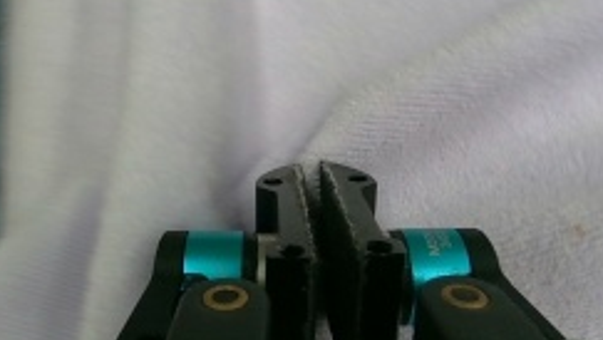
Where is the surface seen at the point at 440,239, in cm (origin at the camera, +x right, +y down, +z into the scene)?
(2.2, 1.1, 8.9)

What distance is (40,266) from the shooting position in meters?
0.118

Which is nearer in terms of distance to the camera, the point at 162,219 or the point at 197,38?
the point at 162,219

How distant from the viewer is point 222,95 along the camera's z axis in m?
0.132

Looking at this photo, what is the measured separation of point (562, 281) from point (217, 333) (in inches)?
3.49

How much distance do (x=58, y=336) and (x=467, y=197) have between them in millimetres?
99

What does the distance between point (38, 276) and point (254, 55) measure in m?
0.077

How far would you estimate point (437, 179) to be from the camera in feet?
0.429

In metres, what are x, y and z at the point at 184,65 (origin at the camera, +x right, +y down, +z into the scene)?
(-0.028, -0.025, 0.128)

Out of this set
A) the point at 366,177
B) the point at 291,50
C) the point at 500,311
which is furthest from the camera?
the point at 291,50

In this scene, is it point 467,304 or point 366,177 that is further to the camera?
point 366,177

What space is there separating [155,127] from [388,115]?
0.175 feet

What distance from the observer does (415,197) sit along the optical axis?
0.426 feet

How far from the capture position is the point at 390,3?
0.512 ft

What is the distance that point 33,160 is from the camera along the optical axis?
0.141 meters

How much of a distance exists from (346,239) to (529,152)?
0.223 feet

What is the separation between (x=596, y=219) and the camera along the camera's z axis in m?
0.128

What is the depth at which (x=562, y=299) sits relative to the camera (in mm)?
120

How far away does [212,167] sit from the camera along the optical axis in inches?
5.01

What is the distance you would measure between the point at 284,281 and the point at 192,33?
0.252ft

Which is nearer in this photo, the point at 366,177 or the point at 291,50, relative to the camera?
the point at 366,177

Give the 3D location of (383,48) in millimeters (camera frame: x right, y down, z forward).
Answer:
(22, -33, 151)

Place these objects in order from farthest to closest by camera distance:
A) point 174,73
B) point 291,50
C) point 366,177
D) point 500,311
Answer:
point 291,50, point 174,73, point 366,177, point 500,311
